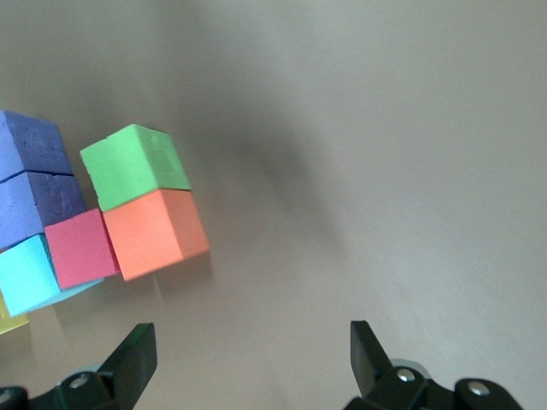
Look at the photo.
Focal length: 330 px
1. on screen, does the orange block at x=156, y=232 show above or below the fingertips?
The orange block at x=156, y=232 appears above the fingertips in the camera image.
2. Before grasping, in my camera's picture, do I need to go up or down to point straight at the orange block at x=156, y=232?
Camera frame says up.
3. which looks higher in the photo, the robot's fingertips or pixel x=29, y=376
The robot's fingertips are higher in the photo.
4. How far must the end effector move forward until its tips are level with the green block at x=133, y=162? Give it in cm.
13.0cm in the pointing direction.
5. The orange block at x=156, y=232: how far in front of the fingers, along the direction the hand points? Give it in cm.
11.9cm more.
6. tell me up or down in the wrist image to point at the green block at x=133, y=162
Up in the wrist-cam view.
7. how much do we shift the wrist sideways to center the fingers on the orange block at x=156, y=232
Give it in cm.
Approximately 8.8cm left.
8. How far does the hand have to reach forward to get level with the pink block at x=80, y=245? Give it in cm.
Approximately 13.2cm.
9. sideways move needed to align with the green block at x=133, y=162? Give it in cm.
Probably 10.9cm left.
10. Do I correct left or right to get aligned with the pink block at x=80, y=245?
Pretty sure it's left.
